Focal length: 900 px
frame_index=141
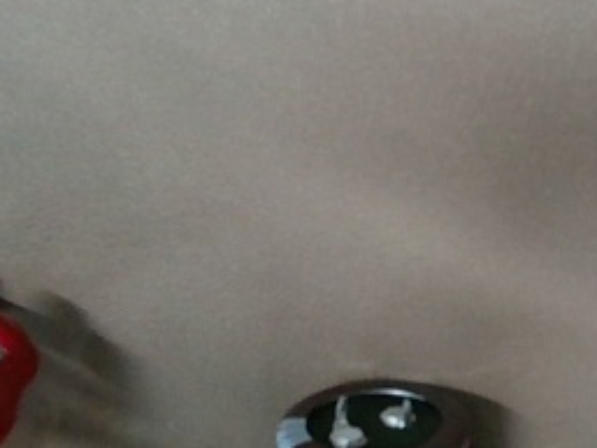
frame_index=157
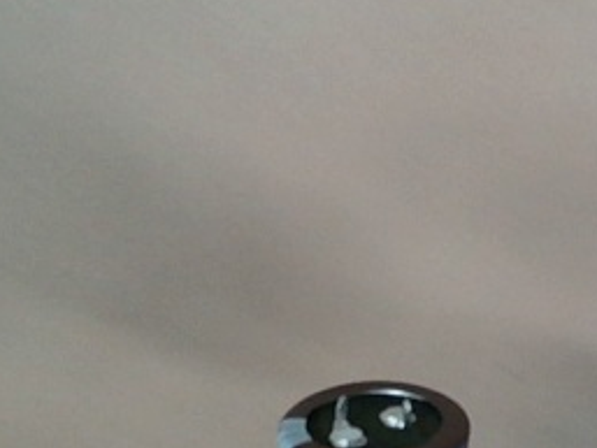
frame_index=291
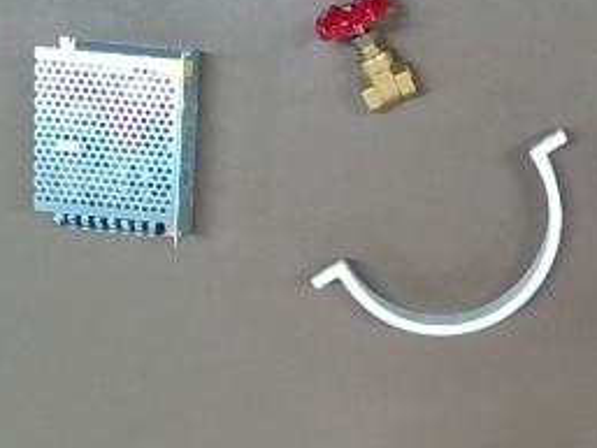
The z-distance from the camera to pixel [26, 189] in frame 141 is 16.6 cm.
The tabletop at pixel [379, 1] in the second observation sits 22.7 cm from the camera.
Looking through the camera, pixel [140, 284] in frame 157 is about 25.8 cm away.
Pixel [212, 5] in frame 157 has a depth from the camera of 23.6 cm.
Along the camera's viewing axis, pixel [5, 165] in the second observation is 25.7 cm out.
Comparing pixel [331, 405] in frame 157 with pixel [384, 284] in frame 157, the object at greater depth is pixel [384, 284] in frame 157.
